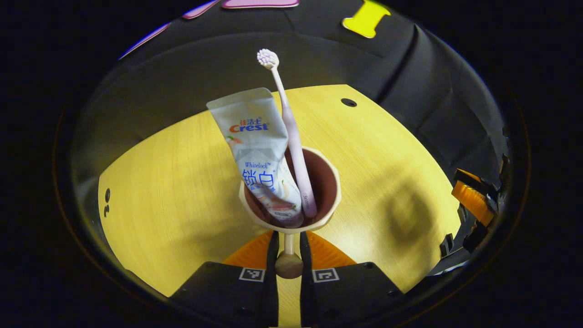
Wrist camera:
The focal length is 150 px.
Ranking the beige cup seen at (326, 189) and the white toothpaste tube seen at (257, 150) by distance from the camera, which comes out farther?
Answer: Between the beige cup seen at (326, 189) and the white toothpaste tube seen at (257, 150), the object deeper in the scene is the beige cup.
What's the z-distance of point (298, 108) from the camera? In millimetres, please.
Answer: The z-distance from the camera to point (298, 108) is 346 millimetres.
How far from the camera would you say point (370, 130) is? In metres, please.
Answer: Point (370, 130) appears at a camera distance of 0.335 metres.
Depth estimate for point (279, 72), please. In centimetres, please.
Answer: The estimated depth of point (279, 72) from the camera is 29.6 centimetres.
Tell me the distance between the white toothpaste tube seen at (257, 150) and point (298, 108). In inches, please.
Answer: The segment joining the white toothpaste tube seen at (257, 150) and point (298, 108) has a length of 12.2 inches.
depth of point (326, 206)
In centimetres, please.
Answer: Seen from the camera, point (326, 206) lies at a depth of 11.4 centimetres.
